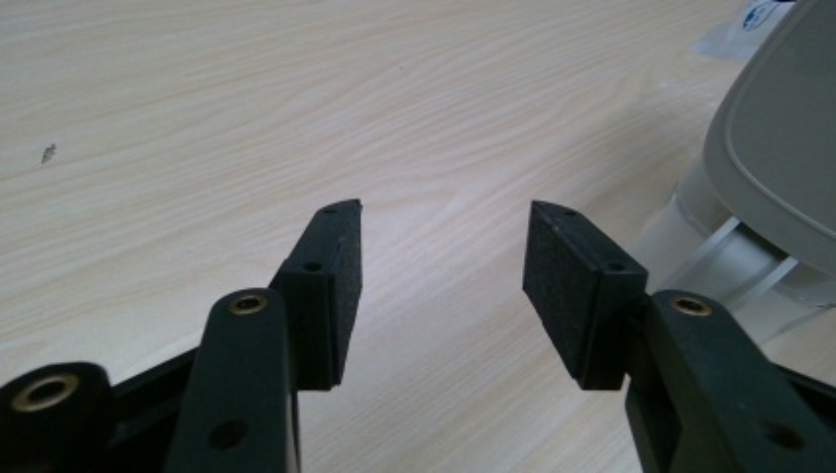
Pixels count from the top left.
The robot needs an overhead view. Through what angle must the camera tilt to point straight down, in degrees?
37

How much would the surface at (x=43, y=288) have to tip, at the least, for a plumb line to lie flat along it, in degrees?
90

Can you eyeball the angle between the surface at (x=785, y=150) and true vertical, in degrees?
1

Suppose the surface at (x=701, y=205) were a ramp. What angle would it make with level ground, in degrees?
80

